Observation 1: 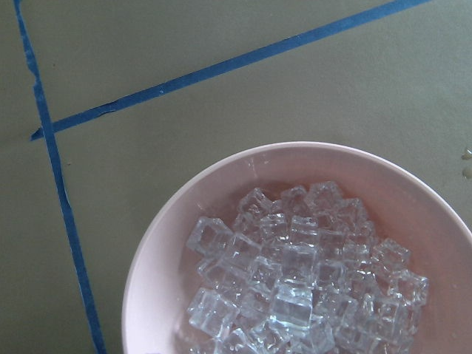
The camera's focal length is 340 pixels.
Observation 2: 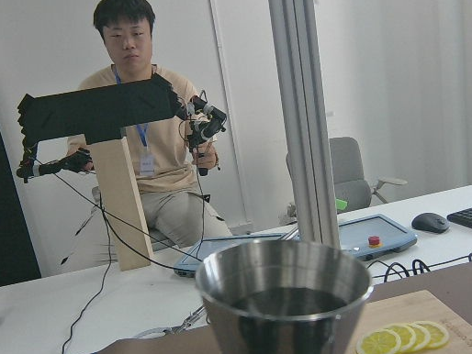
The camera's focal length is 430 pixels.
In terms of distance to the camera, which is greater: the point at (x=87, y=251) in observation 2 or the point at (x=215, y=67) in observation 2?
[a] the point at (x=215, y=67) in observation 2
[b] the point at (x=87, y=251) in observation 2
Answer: a
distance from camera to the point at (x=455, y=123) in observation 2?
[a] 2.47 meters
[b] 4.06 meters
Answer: a
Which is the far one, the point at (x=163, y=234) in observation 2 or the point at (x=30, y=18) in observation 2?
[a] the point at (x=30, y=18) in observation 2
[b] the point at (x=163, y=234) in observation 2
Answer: a
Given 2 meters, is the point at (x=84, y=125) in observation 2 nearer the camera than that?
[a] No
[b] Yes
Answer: b
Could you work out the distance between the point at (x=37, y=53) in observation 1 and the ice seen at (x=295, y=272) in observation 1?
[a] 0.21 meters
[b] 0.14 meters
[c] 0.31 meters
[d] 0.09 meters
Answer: c
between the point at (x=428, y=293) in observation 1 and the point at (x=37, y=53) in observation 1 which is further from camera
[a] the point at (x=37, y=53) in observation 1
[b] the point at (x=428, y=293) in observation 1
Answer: a
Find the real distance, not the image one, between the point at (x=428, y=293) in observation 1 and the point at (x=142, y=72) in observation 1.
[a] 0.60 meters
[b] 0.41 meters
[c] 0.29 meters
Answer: c
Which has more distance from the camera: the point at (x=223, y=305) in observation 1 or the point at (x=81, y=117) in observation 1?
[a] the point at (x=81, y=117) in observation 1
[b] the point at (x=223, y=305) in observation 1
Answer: a
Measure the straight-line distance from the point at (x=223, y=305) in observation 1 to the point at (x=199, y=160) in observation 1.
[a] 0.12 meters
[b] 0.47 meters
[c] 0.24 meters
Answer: a
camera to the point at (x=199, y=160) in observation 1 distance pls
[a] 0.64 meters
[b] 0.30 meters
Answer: b
